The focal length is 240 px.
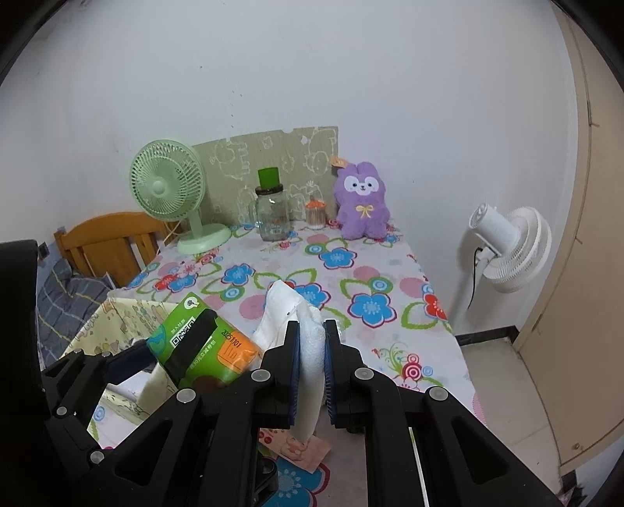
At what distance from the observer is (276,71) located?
499mm

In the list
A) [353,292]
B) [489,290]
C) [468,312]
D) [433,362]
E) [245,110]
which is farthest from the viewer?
[468,312]

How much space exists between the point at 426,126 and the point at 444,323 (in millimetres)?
561

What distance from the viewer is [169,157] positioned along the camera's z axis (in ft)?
1.424

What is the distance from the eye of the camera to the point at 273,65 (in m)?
0.488

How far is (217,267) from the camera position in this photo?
537 mm

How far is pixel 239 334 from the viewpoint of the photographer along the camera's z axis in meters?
0.132

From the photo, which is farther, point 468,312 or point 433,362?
point 468,312

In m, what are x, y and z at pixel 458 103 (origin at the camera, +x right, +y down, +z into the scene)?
(0.451, -0.495, 0.496)

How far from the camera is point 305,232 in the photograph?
66.0cm

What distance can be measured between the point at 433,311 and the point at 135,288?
65.3 centimetres

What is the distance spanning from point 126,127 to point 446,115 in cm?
106.3

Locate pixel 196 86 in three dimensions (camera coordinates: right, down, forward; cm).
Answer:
(-34.3, -54.5, 51.2)

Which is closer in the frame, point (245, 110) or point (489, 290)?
point (245, 110)

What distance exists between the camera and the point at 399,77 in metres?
0.484

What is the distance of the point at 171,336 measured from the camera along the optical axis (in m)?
0.132

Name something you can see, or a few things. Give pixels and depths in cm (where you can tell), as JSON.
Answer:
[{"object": "table", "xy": [390, 273], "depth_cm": 46.6}, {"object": "plain white wall", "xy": [312, 78], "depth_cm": 51.0}, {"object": "white fan", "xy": [511, 250], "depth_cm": 51.7}, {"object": "beige door", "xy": [589, 194]}, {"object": "wooden chair", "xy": [113, 242], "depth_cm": 77.6}]

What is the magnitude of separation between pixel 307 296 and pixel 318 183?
395 mm
